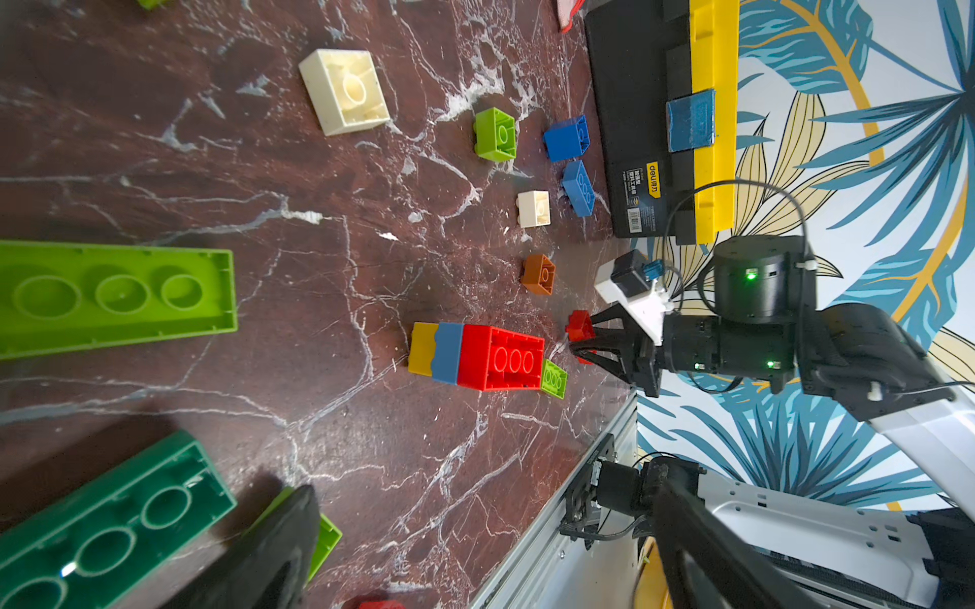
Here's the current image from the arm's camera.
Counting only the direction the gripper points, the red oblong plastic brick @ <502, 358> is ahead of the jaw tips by 0.097 meters.
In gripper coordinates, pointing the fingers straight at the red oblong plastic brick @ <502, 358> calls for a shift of 0.009 meters right and 0.025 meters down.
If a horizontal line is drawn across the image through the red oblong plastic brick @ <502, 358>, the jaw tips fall below it.
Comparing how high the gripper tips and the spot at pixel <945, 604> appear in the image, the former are higher.
